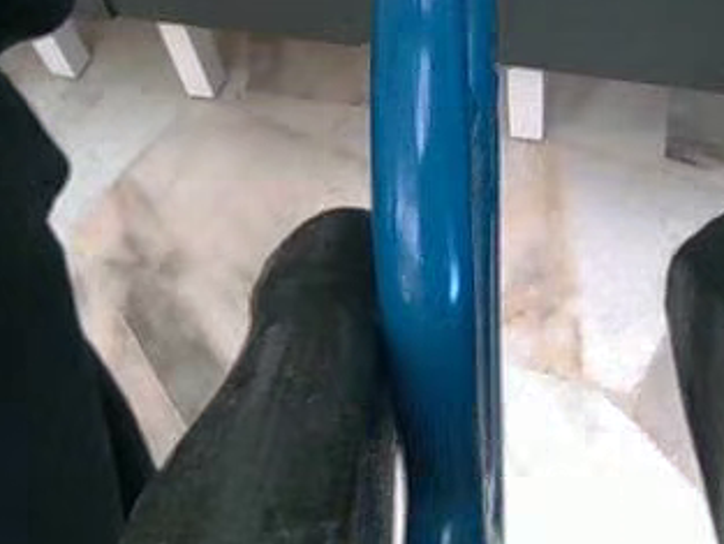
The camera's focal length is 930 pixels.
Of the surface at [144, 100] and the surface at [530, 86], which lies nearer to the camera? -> The surface at [530, 86]
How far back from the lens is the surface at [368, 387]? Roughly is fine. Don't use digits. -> Three inches
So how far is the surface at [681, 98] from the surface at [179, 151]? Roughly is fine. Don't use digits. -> Twenty-two inches
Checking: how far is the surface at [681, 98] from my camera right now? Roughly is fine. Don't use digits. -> Thirty-eight inches
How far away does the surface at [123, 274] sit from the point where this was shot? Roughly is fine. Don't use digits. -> Thirty-eight inches
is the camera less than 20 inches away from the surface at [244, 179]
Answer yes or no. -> No
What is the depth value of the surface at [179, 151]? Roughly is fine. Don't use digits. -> Forty-one inches
